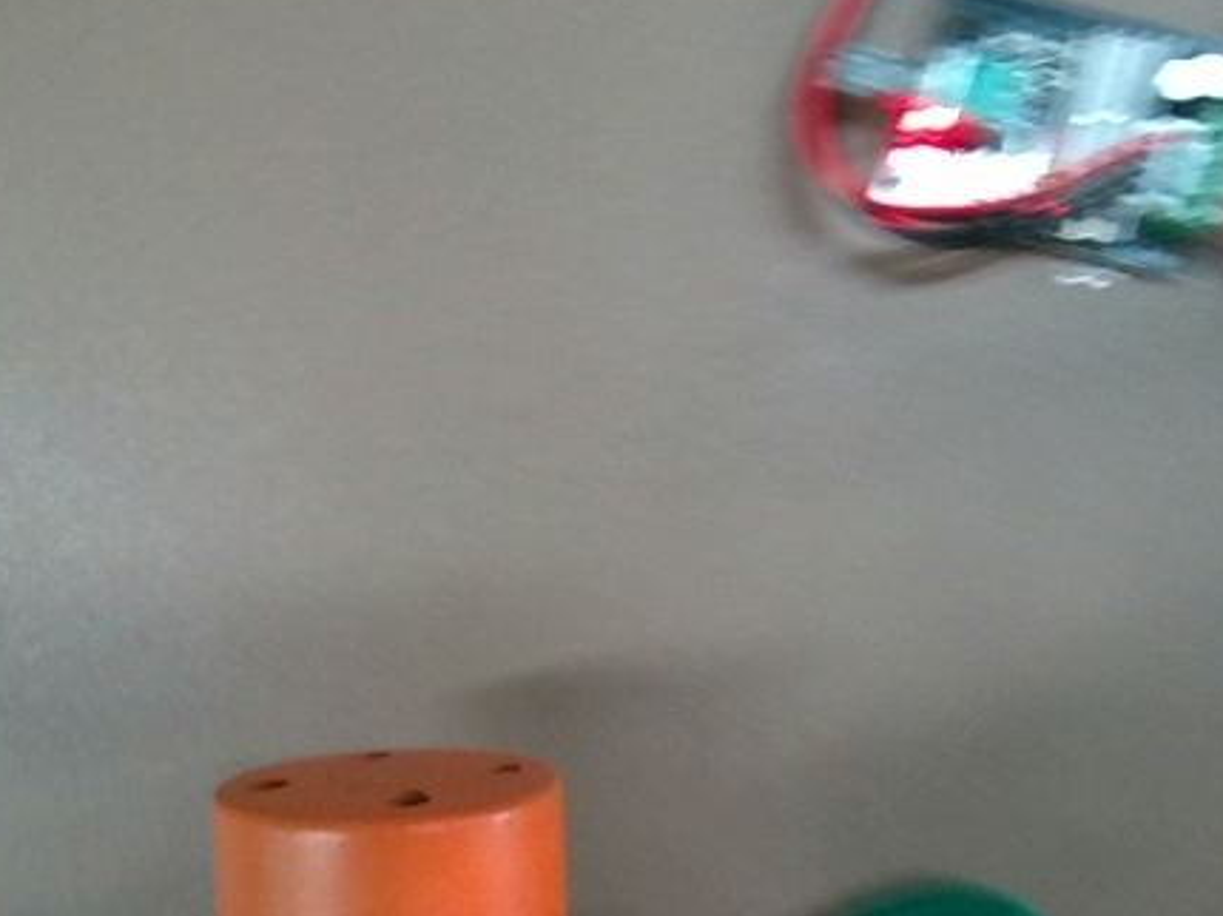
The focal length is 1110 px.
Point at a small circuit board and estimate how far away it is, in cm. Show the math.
Pixel: (1079, 132)
Endpoints: (1028, 239), (1080, 9)
Apparent span = √((1080 − 1028)² + (239 − 9)²) = 236 px
Physical span ≈ 3.5 cm
Distance = focal length × physical span ÷ apparent span = 1110 × 3.5 ÷ 236 = 16.5 cm
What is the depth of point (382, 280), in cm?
19.0
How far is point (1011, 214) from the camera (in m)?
0.17
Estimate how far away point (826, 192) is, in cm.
18.2
